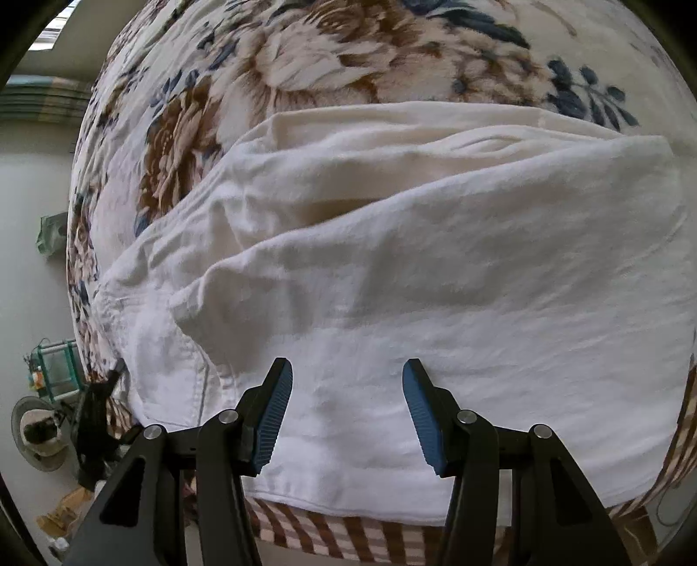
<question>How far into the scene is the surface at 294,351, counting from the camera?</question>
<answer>The camera is 14.3 cm from the surface at 294,351.</answer>
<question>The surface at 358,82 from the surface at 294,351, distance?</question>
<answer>That's roughly 16.6 cm.</answer>
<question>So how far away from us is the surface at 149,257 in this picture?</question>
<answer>About 19.1 cm.</answer>
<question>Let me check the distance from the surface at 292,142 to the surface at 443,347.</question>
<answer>About 14.5 cm apart.</answer>
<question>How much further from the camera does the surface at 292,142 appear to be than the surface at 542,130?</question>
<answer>5.8 cm.</answer>
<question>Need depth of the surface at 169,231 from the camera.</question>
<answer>17.7 cm.</answer>
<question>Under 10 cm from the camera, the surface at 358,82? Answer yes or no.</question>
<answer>no</answer>
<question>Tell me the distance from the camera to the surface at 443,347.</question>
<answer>Approximately 11.4 cm.</answer>
